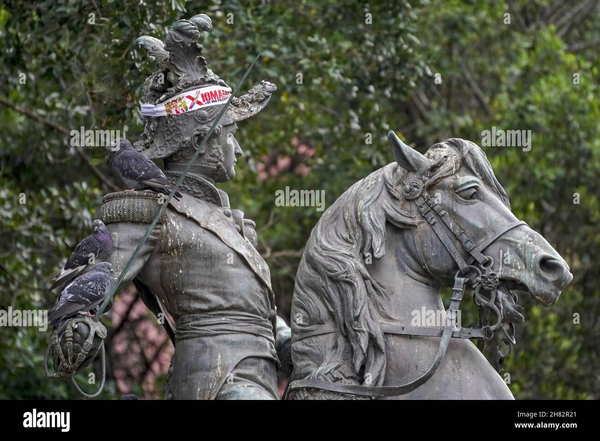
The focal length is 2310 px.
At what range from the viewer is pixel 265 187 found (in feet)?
96.4

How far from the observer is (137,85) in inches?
728

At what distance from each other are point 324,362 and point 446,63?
18.2 meters

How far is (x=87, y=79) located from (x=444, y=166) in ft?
29.6

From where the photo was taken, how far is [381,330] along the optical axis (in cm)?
1102

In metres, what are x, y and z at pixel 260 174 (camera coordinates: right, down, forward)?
(-0.54, -0.63, 31.16)

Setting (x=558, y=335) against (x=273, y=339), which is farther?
(x=558, y=335)

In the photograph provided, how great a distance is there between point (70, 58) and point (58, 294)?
9863 millimetres

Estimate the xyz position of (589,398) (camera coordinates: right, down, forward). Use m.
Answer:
(3.44, 2.12, 27.45)

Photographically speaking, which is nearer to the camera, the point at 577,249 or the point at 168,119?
the point at 168,119

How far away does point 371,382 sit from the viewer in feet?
35.7

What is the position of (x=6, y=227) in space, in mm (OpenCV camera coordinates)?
(-2834, 65, 22281)

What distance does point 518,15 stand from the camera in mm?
31625

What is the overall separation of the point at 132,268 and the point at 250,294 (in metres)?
0.70

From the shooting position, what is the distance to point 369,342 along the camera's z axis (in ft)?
36.1

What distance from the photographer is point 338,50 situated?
2317 centimetres

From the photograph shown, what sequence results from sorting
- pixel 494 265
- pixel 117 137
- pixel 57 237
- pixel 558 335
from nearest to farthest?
1. pixel 494 265
2. pixel 117 137
3. pixel 57 237
4. pixel 558 335

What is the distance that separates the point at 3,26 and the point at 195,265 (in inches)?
424

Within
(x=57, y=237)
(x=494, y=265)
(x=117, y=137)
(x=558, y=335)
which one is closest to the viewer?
(x=494, y=265)

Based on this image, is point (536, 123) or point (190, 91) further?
point (536, 123)

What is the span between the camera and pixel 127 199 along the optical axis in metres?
11.8

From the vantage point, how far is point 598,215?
91.1 ft
